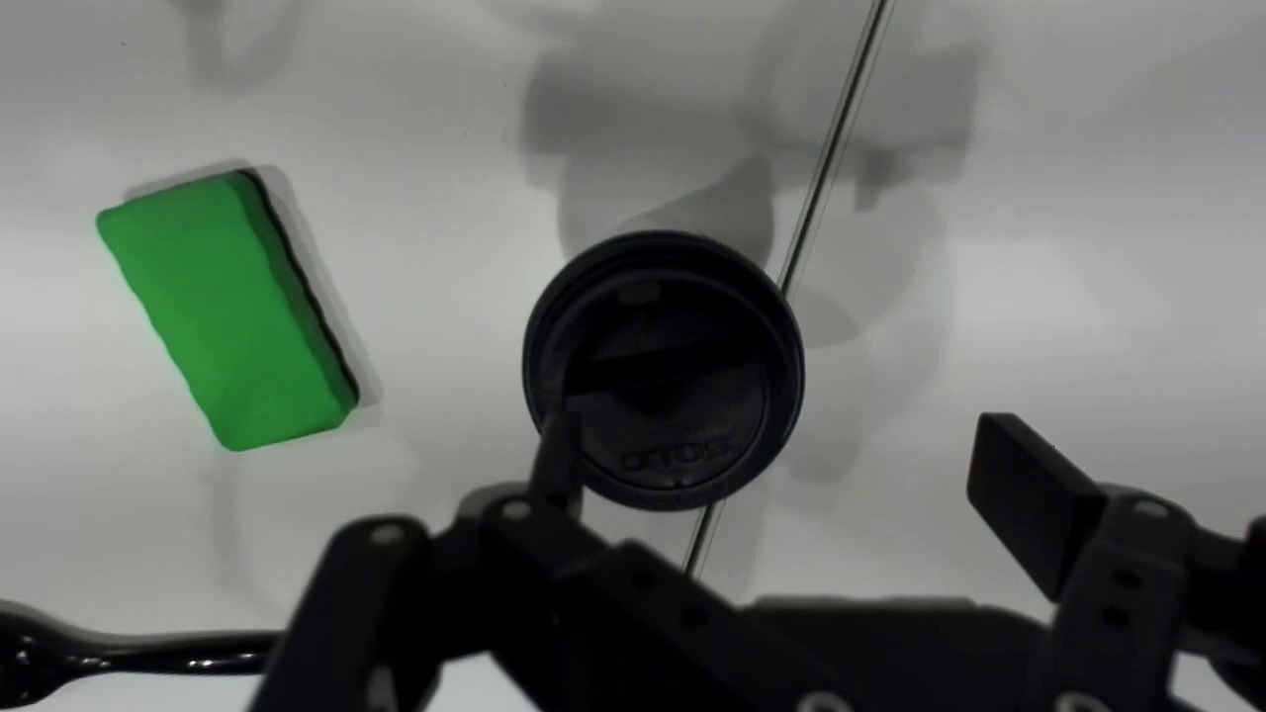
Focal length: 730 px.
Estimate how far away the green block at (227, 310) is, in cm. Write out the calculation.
Actual size ≈ 10.2 cm
Endpoints: (170, 189), (289, 438)
Size in pixels = sqrt((289 - 170)^2 + (438 - 189)^2) = 276 px
Depth = focal length * actual size / size in pixels = 730 * 10.2 / 276 = 27.0 cm
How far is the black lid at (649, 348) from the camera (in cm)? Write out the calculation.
Actual size ≈ 7.5 cm
Endpoints: (574, 260), (757, 474)
Size in pixels = sqrt((757 - 574)^2 + (474 - 260)^2) = 282 px
Depth = focal length * actual size / size in pixels = 730 * 7.5 / 282 = 19.4 cm
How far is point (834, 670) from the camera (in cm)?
8.0
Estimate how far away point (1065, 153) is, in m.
0.275
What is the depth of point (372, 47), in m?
0.255
